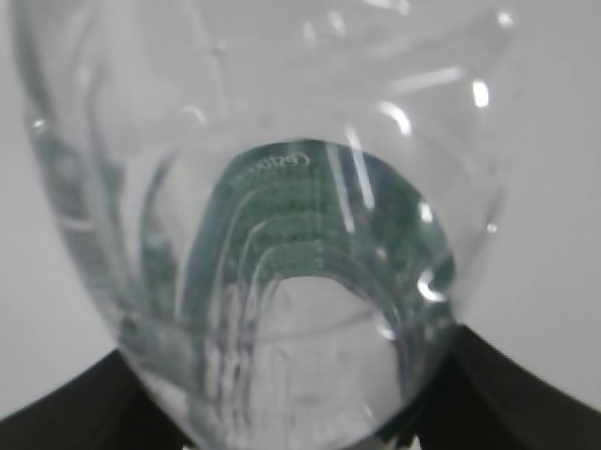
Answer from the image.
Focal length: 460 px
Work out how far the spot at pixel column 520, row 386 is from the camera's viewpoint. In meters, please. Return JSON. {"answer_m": 0.075}
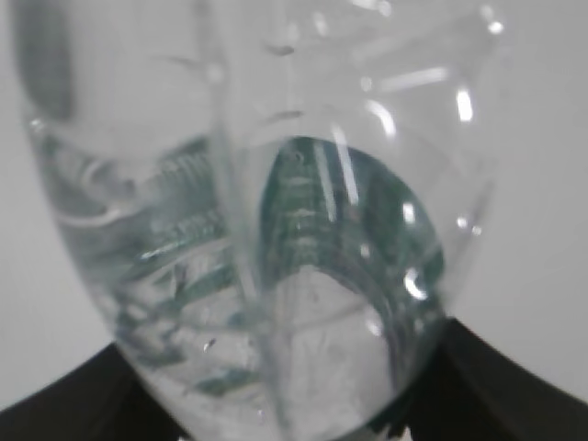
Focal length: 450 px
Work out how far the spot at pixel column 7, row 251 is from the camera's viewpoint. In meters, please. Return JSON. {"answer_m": 0.301}
